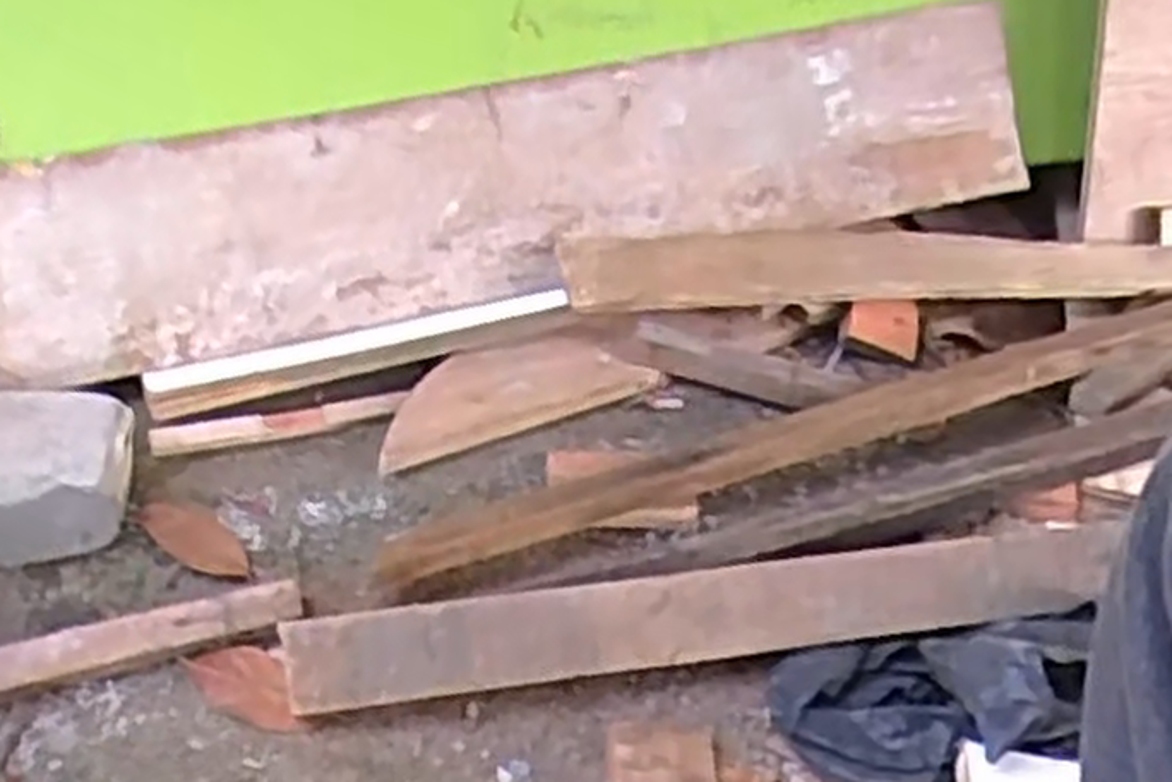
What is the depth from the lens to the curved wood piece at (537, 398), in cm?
104.4
